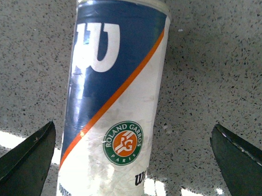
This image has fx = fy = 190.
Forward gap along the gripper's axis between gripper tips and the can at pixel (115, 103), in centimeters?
1.7
